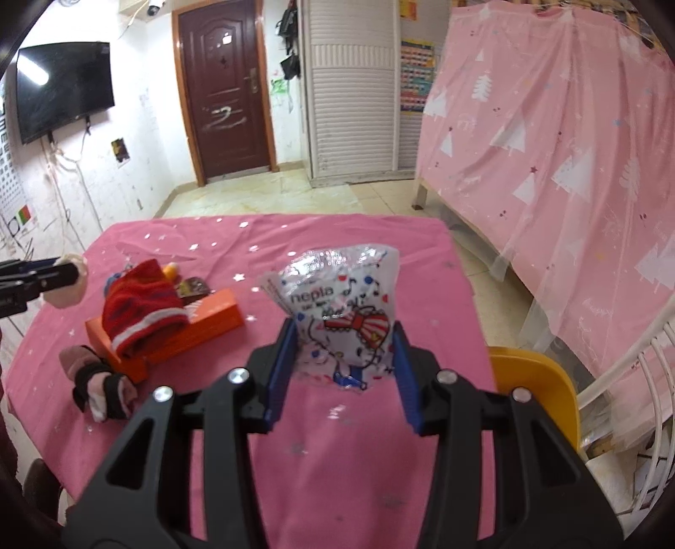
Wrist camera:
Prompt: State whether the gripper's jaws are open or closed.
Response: Partly open, with a plastic bag between them.

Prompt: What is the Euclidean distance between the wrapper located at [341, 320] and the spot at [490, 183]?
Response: 51.2 in

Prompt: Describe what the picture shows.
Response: A gripper holds a clear printed plastic bag over a pink-covered table with an orange box of fabric items, in a room with a wall-mounted screen, a brown door and a bed draped in pink curtains.

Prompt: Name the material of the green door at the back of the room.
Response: The door is dark reddish-brown, not green; its material isn't certain.

